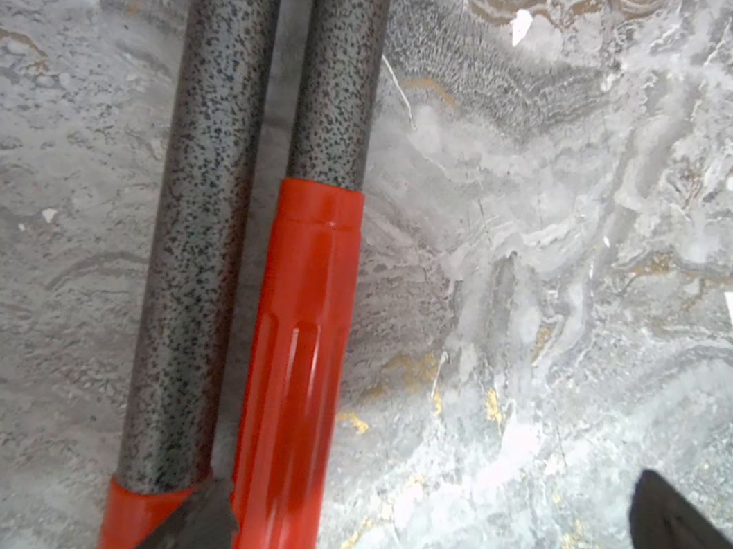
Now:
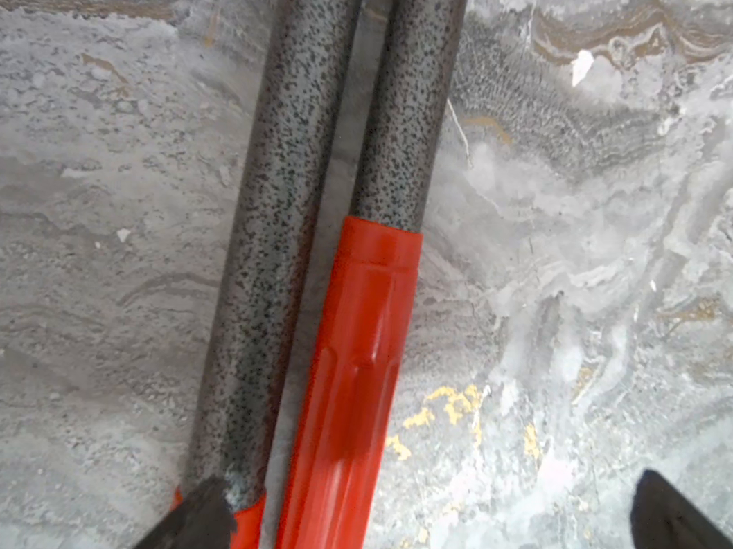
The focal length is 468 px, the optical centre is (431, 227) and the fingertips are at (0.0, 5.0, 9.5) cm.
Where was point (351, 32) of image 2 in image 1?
out of view
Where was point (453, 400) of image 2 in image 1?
[410, 369]
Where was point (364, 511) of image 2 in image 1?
[317, 486]
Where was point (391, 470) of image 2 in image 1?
[349, 445]
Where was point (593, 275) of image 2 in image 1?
[545, 233]
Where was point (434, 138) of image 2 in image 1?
[369, 94]
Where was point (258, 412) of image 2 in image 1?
[195, 384]
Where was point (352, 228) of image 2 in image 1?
[289, 188]
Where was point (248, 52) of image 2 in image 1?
[175, 21]
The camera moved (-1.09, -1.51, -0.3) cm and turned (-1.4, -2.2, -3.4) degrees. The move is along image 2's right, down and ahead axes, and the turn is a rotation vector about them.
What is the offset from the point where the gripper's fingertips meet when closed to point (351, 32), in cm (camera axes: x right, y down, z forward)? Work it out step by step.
Match in image 1: out of view, so can't triangulate
Depth by eye ~ 13.0 cm
Right of the camera ~ -2.2 cm
Down from the camera ~ -5.1 cm
Offset = (right, down, depth) - fingertips = (-2.2, -5.1, 13.0) - (0.0, 5.0, 9.5) = (-2.2, -10.1, 3.5) cm
Between the fingers? no
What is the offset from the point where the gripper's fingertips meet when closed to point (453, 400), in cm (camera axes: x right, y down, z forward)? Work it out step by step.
Match in image 1: (410, 369)
Lens distortion: small
Corrected for the turn = (410, 369) rotated by (1.4, 2.2, 3.4) degrees = (420, 355)
Disparity in y = 355 - 400 = -45 px
Pixels from centre = 355 - 227 = 128 px
Depth = (focal length * move down - pixels from centre * move ahead) / disparity = (468 * (-1.51) - 128 * (-0.3)) / (-45) = (-706.68 - (-38.4)) / (-45) = -668.28 / (-45) = 14.9 cm
Right of the camera ~ 0.7 cm
Down from the camera ~ 5.1 cm
Offset = (right, down, depth) - fingertips = (0.7, 5.1, 14.9) - (0.0, 5.0, 9.5) = (0.7, 0.1, 5.4) cm
Between the fingers? no
